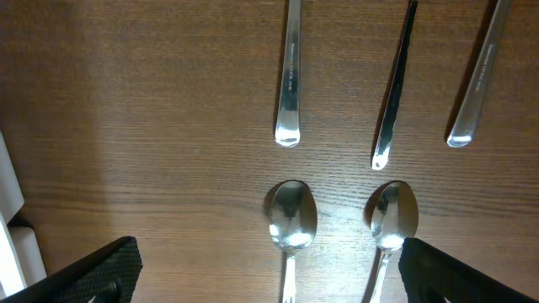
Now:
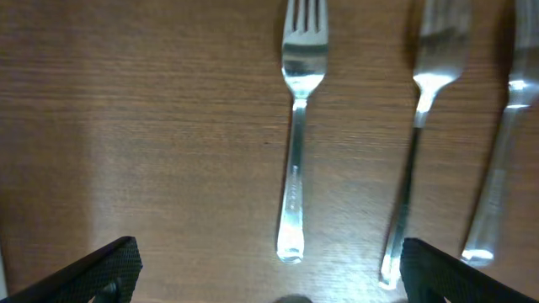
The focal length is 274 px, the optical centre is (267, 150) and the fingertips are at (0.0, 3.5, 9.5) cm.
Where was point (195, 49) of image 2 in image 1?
out of view
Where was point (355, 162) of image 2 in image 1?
[352, 40]
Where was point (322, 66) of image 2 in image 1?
out of view
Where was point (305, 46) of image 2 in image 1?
out of view
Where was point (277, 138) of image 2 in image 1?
[274, 16]
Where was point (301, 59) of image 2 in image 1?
out of view
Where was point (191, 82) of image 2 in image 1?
out of view
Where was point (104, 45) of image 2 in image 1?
out of view
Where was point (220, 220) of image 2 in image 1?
[220, 105]
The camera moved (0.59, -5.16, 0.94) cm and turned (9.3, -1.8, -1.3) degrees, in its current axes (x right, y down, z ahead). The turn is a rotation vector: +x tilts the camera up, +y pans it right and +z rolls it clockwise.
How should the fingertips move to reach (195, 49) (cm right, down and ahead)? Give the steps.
In image 1: out of view, so can't triangulate
Depth ≈ 17.4 cm
Right of the camera = (x − centre x) × depth ÷ focal length = (195 − 267) × 17.4 ÷ 274 = -4.6 cm
Down from the camera = (y − centre y) × depth ÷ focal length = (49 − 150) × 17.4 ÷ 274 = -6.4 cm
From the fingertips = (right, down, depth) − fingertips = (-4.6, -6.4, 17.4) − (0.0, 3.5, 9.5) = (-4.6, -9.9, 7.9) cm
Would the fingertips close on that exact spot? no
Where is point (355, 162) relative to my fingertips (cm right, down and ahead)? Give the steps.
In image 1: (352, 40)
Lens distortion: small
Without the rotation = (352, 40) rotated by (-9.3, 1.8, 1.3) degrees = (359, 90)
Disparity in y = 90 − 162 = -72 px
Pixels from centre = 90 − 150 = -60 px
Depth = (focal length × move down − pixels from centre × move ahead) ÷ disparity = (274 × (-5.16) − (-60) × 0.94) ÷ (-72) = (-1413.84 − (-56.4)) ÷ (-72) = -1357.44 ÷ (-72) = 18.9 cm
Right of the camera = (x − centre x) × depth ÷ focal length = (355 − 267) × 18.9 ÷ 274 = 6.1 cm
Down from the camera = (y − centre y) × depth ÷ focal length = (162 − 150) × 18.9 ÷ 274 = 0.8 cm
From the fingertips = (right, down, depth) − fingertips = (6.1, 0.8, 18.9) − (0.0, 3.5, 9.5) = (6.1, -2.7, 9.4) cm
Would the fingertips close on that exact spot? no
